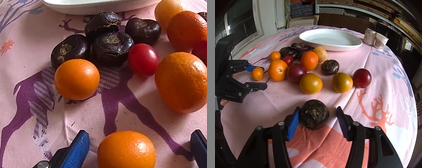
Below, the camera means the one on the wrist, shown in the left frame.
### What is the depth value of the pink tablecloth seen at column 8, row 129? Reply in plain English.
Approximately 143 mm.

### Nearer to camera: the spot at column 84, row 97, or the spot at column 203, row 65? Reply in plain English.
The spot at column 203, row 65 is closest.

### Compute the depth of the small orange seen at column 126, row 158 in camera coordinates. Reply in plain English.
I'd say 80 mm.

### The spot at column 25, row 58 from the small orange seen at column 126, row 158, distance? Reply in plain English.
They're about 187 mm apart.

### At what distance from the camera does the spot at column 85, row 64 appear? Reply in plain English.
135 mm, roughly.

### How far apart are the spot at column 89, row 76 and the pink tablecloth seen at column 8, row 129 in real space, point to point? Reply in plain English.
Close to 102 mm.

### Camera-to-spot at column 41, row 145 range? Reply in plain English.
It's roughly 128 mm from the lens.

